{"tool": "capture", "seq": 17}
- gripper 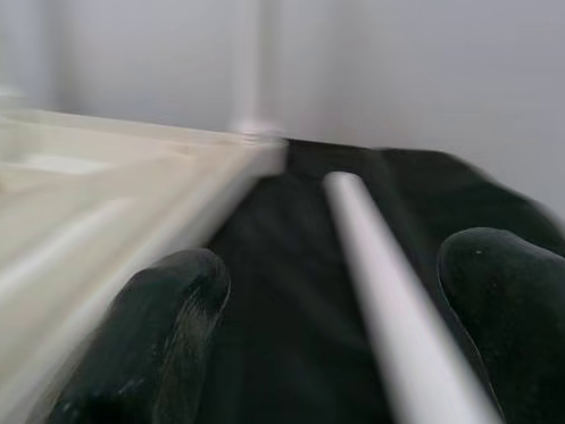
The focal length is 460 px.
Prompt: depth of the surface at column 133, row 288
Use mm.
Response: Around 74 mm.

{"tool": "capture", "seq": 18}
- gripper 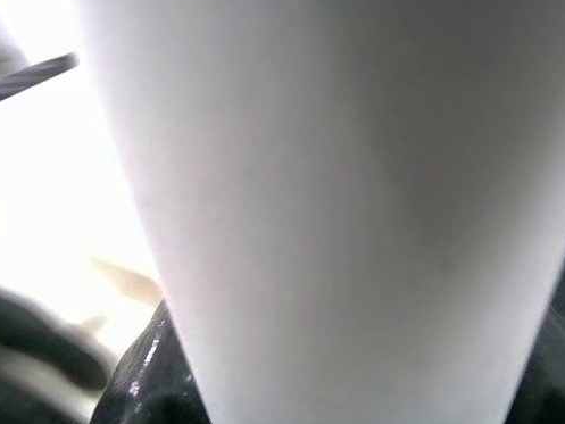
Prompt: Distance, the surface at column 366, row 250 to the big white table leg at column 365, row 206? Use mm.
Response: Around 5 mm.

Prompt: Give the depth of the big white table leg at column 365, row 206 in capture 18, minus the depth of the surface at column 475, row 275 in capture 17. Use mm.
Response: -36 mm.

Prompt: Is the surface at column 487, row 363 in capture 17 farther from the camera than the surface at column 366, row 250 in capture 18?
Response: Yes.

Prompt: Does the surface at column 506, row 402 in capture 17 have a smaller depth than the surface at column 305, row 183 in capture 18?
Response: No.

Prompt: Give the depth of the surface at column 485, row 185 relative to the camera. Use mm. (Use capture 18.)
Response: Around 47 mm.

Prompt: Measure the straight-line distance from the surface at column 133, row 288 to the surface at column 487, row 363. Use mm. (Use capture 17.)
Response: Around 64 mm.

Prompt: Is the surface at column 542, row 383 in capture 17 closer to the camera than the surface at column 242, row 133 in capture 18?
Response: No.

